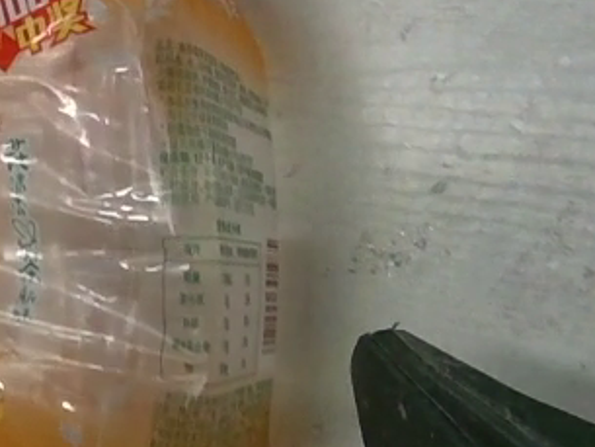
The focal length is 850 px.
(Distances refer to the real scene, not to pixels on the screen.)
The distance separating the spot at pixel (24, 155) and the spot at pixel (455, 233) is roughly 9.8 centimetres.
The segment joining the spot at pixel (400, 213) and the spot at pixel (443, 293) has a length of 2.1 centimetres.
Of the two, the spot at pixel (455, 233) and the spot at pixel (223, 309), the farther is the spot at pixel (455, 233).
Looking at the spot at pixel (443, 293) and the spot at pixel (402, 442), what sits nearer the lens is the spot at pixel (402, 442).
